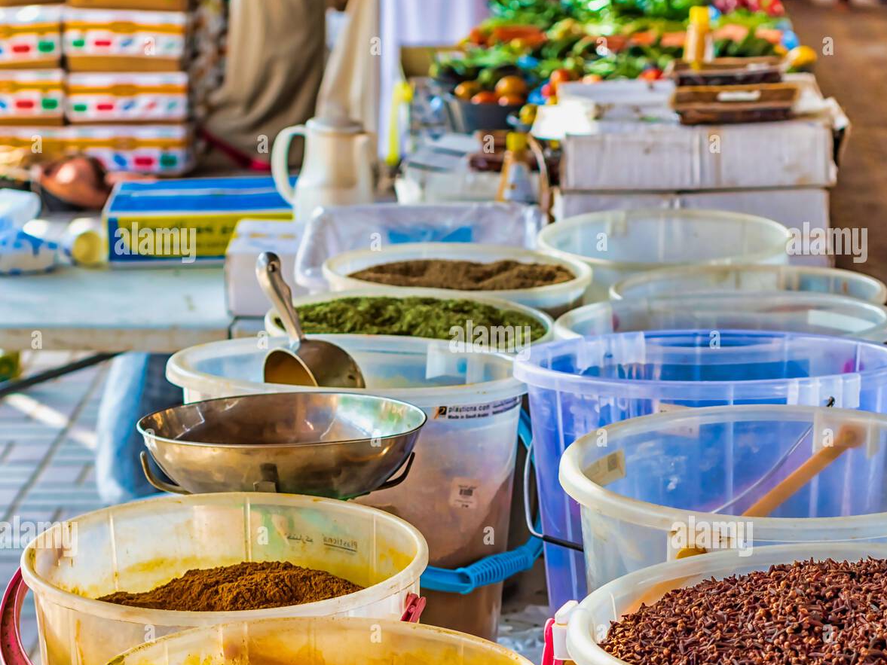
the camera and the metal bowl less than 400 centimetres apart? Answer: Yes.
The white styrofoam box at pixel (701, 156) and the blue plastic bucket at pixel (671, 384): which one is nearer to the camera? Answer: The blue plastic bucket.
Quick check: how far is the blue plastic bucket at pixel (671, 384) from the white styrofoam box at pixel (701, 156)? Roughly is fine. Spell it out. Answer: Eighty-nine centimetres.
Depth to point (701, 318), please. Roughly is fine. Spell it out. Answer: Two hundred thirteen centimetres.
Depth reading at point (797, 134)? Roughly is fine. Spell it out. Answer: Two hundred sixty-four centimetres.
